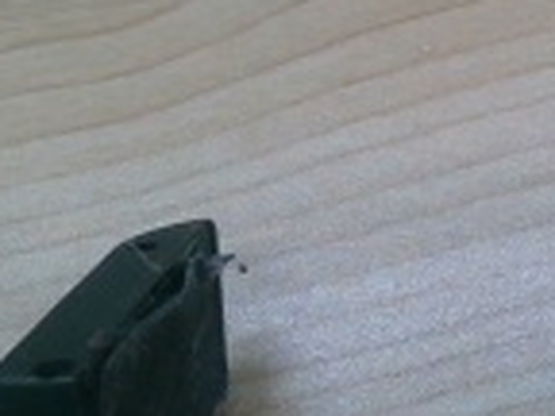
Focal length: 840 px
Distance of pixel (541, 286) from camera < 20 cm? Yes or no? yes
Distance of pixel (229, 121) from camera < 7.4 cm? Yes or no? no
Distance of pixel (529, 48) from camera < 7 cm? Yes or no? no
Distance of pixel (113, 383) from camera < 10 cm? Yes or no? yes
